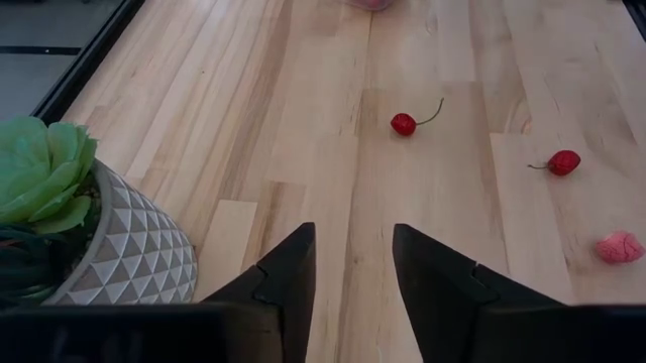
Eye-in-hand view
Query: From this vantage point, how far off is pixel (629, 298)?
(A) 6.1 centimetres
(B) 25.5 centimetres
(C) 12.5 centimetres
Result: (B) 25.5 centimetres
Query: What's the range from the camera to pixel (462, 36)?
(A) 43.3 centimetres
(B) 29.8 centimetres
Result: (A) 43.3 centimetres
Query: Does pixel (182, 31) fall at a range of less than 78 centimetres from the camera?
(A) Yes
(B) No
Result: (A) Yes
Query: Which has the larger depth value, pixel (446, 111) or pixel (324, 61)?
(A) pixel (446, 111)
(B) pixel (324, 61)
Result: (B) pixel (324, 61)
